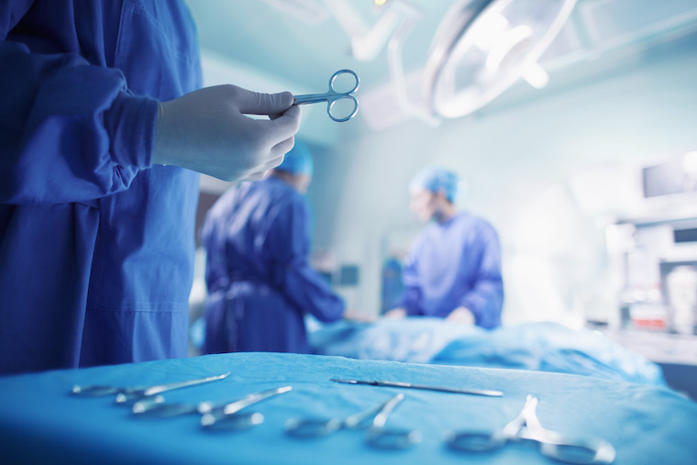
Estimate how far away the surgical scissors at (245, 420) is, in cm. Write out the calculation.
Opposite edges: (200, 426), (291, 389)
Physical size across the view ≈ 7.6 cm
Size in pixels = sqrt((291 - 200)^2 + (426 - 389)^2) = 98 px
Focal length ≈ 440 px
Depth = focal length * physical size / size in pixels = 440 * 7.6 / 98 = 34.1 cm
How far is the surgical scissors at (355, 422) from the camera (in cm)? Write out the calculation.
Opposite edges: (285, 429), (403, 399)
Physical size across the view ≈ 9.1 cm
Size in pixels = sqrt((403 - 285)^2 + (429 - 399)^2) = 122 px
Depth = focal length * physical size / size in pixels = 440 * 9.1 / 122 = 32.8 cm
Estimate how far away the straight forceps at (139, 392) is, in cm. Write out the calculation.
Opposite edges: (69, 392), (224, 378)
Physical size across the view ≈ 14.8 cm
Size in pixels = sqrt((224 - 69)^2 + (392 - 378)^2) = 156 px
Depth = focal length * physical size / size in pixels = 440 * 14.8 / 156 = 41.7 cm
